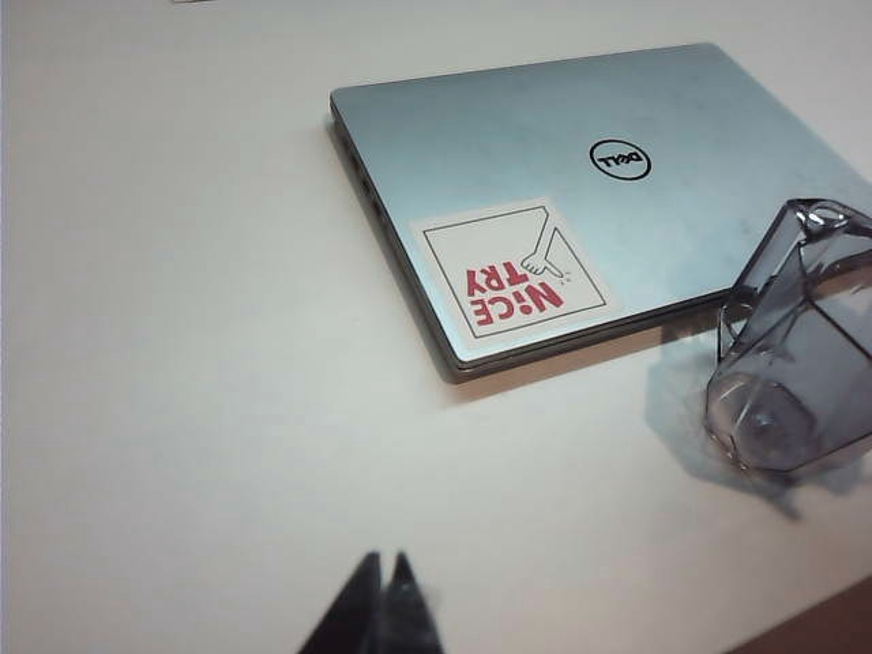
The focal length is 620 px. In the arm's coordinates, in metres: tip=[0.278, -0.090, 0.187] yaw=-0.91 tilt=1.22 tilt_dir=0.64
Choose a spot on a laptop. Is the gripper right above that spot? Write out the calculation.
Laptop: at (572, 164)
Spot straight below the gripper: below the picture
Gap right in the picture ≈ 0.094 m
Gap up in the picture ≈ 0.304 m
Picture right, in the arm's axes = (cos(yaw), sin(yaw)) = (cos(-0.91), sin(-0.91)) = (0.614, -0.790)
Picture up, in the arm's axes = (-sin(yaw), cos(yaw)) = (0.790, 0.614)
Move = gap right · picture right + gap up · picture up = 0.094 · (0.614, -0.790) + 0.304 · (0.790, 0.614) = (0.298, 0.112) m
Goal = tip + move = (0.278, -0.090) + (0.298, 0.112) = (0.576, 0.022) m
Length of the move = √(0.298² + 0.112²) = 0.318 m
Lined up (within 0.02 m)? 0.318 ≥ 0.02, so no
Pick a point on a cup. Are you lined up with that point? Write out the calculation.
Cup: at (790, 354)
Spot straight below the gripper: below the picture
Gap right in the picture ≈ 0.156 m
Gap up in the picture ≈ 0.127 m
Picture right, in the arm's axes = (cos(yaw), sin(yaw)) = (cos(-0.91), sin(-0.91)) = (0.614, -0.790)
Picture up, in the arm's axes = (-sin(yaw), cos(yaw)) = (0.790, 0.614)
Move = gap right · picture right + gap up · picture up = 0.156 · (0.614, -0.790) + 0.127 · (0.790, 0.614) = (0.196, -0.045) m
Goal = tip + move = (0.278, -0.090) + (0.196, -0.045) = (0.474, -0.135) m
Length of the move = √(0.196² + (-0.045)²) = 0.201 m
Lined up (within 0.02 m)? 0.201 ≥ 0.02, so no
